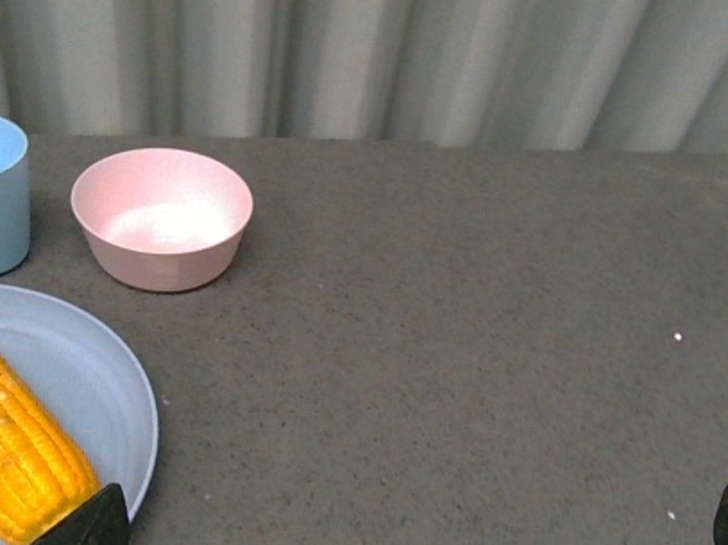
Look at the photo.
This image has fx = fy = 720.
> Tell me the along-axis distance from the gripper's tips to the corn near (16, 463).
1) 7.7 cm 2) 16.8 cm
2
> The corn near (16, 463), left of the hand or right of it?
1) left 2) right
1
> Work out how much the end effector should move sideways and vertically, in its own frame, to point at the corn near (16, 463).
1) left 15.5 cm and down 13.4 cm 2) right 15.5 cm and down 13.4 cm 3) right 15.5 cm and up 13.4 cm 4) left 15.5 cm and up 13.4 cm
1
